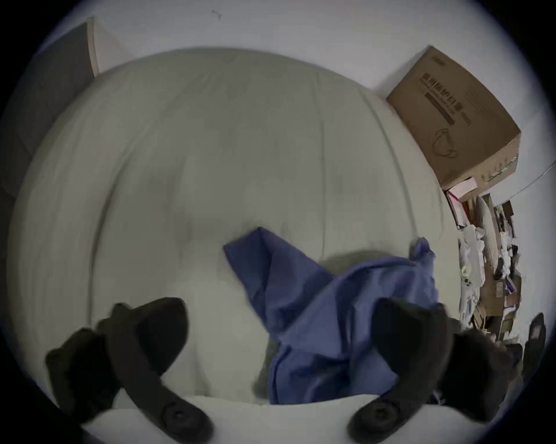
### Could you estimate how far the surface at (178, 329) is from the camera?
It's 62 mm away.

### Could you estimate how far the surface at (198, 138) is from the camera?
It's 191 mm away.

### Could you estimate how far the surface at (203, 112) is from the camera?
It's 211 mm away.

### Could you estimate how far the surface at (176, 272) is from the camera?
It's 132 mm away.

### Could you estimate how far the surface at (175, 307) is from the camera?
It's 67 mm away.

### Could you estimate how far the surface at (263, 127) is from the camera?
It's 229 mm away.

